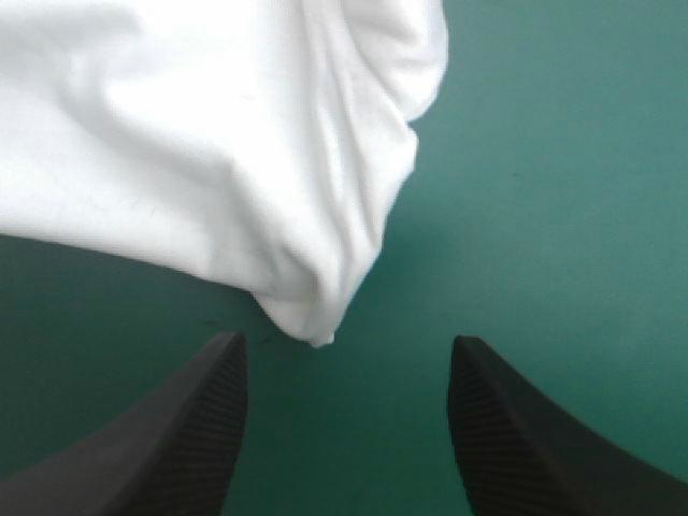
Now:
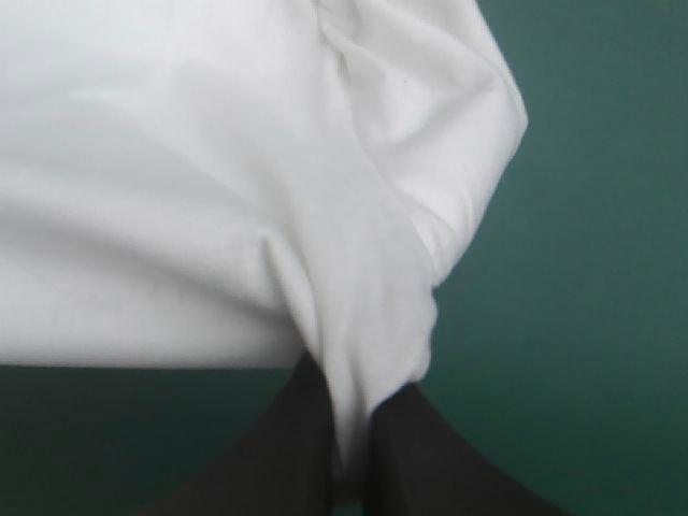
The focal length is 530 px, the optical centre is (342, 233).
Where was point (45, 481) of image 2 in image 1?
out of view
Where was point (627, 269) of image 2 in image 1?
[678, 310]
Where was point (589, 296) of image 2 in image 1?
[625, 345]
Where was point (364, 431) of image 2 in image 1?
on the gripper
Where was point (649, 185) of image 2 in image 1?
out of view
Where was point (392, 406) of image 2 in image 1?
on the gripper
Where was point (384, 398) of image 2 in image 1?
on the gripper
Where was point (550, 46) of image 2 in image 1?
out of view
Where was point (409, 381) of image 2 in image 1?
on the gripper
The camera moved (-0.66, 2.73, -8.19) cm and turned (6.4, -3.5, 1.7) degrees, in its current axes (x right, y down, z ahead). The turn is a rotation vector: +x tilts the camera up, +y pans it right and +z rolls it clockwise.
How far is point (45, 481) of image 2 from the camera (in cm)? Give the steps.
Same point in image 1: out of view, so can't triangulate
Depth: about 26.9 cm
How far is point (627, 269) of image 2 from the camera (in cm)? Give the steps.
Same point in image 1: (678, 310)
Lens distortion: small
With the camera's turn undone = (678, 310) rotated by (-6.4, 3.5, -1.7) degrees = (737, 365)
Disparity in x = 737 - 627 = 110 px
Pixels from centre = 737 - 342 = 395 px
Depth = (focal length * move right - pixels from centre * move ahead) / disparity = (530 * (-0.66) - 395 * (-8.19)) / 110 = (-349.8 - (-3235.05)) / 110 = 2885.25 / 110 = 26.2 cm
